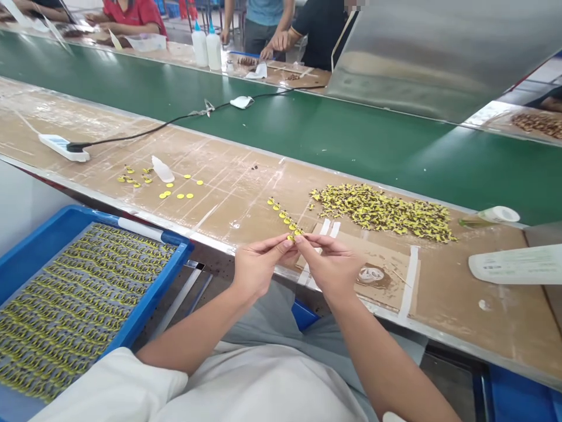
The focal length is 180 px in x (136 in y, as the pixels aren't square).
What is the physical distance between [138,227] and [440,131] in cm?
127.2

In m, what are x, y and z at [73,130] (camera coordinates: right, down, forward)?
(-0.699, -0.359, 0.503)

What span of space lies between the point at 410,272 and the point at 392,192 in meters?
0.284

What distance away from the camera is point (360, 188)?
1.839ft

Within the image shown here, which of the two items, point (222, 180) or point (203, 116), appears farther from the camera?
point (203, 116)

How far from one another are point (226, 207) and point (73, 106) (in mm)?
820

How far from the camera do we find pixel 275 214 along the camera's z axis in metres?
0.474

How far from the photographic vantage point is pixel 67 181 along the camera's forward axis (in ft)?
1.320

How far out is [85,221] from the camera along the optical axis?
1.760 ft

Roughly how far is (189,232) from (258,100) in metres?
1.026

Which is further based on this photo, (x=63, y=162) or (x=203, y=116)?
(x=203, y=116)

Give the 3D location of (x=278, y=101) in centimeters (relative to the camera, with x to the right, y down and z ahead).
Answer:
(-2.1, -75.2, 96.1)

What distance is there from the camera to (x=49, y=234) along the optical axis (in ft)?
1.457

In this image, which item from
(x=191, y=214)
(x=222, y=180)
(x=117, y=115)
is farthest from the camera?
(x=117, y=115)

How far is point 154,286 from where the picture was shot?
1.353 feet

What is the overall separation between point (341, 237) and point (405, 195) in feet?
0.914

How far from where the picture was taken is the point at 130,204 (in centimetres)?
41.2

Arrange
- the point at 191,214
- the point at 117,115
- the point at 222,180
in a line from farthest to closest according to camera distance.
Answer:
the point at 117,115
the point at 222,180
the point at 191,214

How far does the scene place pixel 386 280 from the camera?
429mm

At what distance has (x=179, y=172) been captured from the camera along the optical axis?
0.492 meters

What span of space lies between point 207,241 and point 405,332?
55.0cm

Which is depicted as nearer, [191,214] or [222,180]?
[191,214]

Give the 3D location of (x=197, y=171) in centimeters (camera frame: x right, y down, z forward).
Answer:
(-24.7, -15.3, 50.4)
